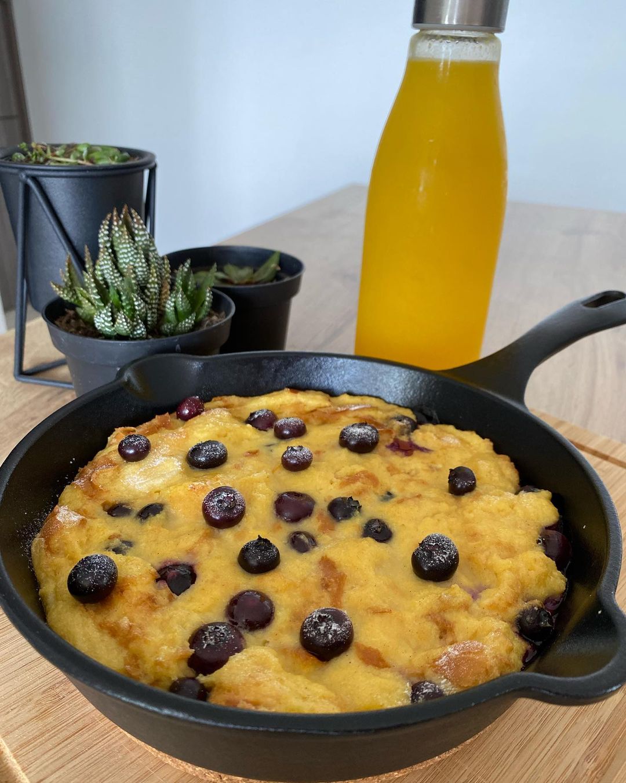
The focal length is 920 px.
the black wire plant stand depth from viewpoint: 469 mm
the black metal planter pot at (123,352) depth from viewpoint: 397 mm
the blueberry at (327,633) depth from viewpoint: 292 mm
